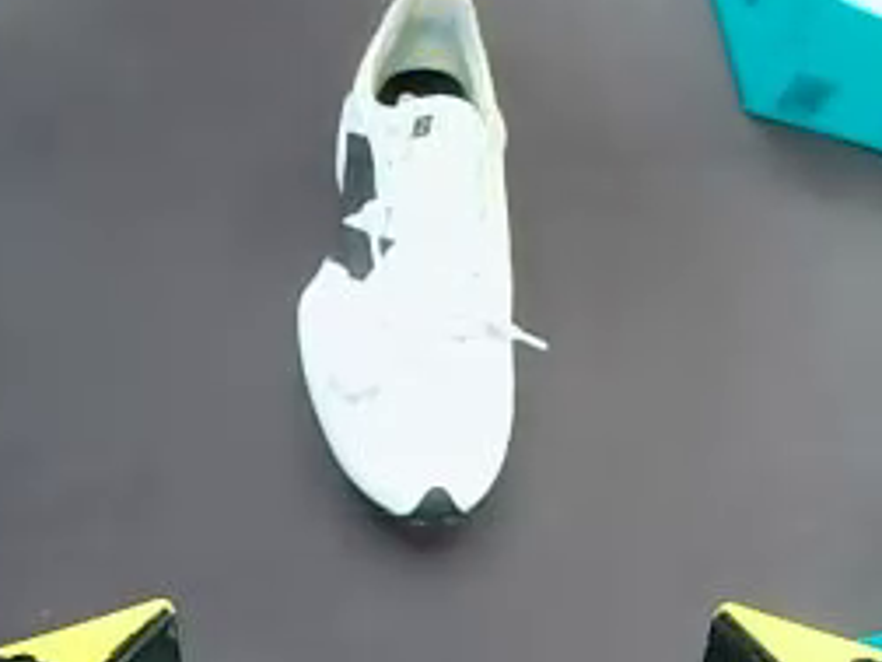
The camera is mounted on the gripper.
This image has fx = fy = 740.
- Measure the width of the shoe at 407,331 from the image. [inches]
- Roughly 3.8 inches.
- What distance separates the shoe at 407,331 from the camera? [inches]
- Roughly 13.6 inches.
